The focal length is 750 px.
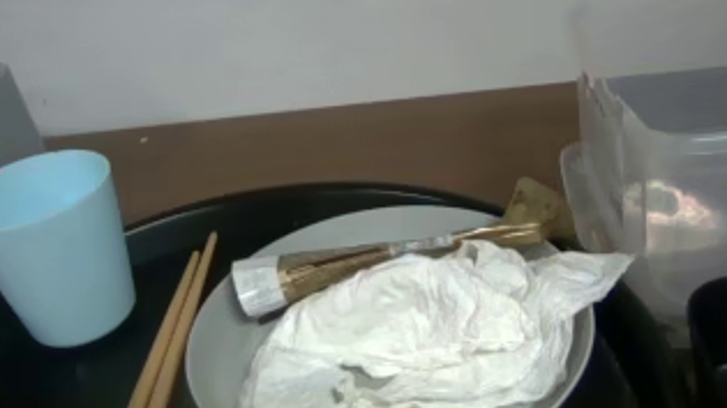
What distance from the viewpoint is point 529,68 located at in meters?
0.615

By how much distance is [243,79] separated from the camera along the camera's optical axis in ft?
2.068

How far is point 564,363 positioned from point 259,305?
151 millimetres

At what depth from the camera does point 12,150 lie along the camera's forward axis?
1.659 ft

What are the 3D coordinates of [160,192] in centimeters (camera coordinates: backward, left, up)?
(-54.6, 14.8, 0.9)

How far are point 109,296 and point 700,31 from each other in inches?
19.11

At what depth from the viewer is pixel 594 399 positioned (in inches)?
12.54

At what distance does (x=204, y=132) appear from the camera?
62.8 cm

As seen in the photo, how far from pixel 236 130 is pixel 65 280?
27.6 cm

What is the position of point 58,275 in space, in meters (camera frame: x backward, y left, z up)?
(-0.367, 0.149, -0.035)

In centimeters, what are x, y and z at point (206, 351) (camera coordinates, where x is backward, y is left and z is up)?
(-35.7, 7.4, -7.0)

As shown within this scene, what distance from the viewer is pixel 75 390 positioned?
0.369 m

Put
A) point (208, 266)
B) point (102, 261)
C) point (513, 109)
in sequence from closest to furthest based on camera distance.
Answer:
point (102, 261) → point (208, 266) → point (513, 109)

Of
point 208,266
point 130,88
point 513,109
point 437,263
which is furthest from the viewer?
point 130,88

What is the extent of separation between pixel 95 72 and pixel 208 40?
104 millimetres

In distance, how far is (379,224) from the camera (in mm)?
427

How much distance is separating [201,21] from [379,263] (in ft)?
1.057

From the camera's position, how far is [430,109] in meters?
0.608

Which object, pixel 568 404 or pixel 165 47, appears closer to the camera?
pixel 568 404

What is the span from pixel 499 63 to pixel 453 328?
1.124 feet

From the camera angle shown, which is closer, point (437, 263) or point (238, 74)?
point (437, 263)

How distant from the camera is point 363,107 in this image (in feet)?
2.054

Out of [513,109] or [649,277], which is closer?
[649,277]
